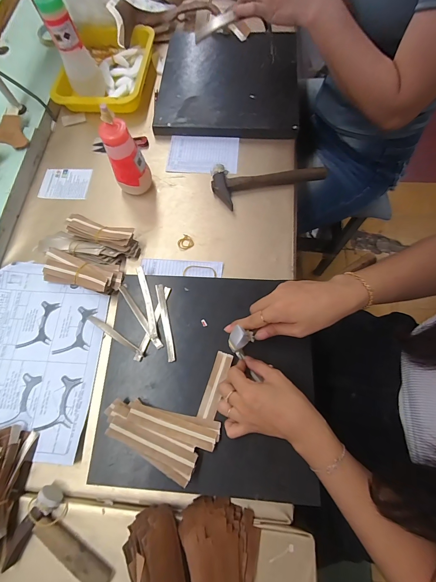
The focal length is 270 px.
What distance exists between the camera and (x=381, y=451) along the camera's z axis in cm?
37.0

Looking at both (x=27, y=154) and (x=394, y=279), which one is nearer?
(x=394, y=279)

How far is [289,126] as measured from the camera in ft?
1.814

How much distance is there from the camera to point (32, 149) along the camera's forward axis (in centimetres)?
55.8

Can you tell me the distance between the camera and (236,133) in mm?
563

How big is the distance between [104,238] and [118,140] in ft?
0.520

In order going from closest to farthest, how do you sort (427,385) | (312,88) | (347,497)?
(427,385), (347,497), (312,88)

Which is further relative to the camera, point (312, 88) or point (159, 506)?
point (312, 88)

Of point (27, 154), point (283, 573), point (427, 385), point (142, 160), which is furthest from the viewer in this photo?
point (27, 154)

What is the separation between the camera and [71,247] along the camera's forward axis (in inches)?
18.54

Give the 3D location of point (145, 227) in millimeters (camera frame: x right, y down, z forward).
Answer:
(-136, -119, 514)

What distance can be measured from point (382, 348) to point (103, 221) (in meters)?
0.557

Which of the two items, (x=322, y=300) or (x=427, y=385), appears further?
(x=322, y=300)

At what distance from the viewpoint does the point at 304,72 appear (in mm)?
894

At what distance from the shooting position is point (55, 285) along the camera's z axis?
475mm

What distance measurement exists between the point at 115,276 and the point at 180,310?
0.125 metres

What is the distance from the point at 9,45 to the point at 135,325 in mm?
788

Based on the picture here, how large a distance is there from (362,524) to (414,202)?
138.9 cm

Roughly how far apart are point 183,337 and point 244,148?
1.344 ft

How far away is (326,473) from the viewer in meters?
0.309

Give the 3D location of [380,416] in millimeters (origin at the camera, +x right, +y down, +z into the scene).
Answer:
(239, 184, 403)

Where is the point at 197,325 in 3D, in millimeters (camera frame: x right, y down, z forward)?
(-32, 53, 427)

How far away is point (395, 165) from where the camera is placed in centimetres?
64.2
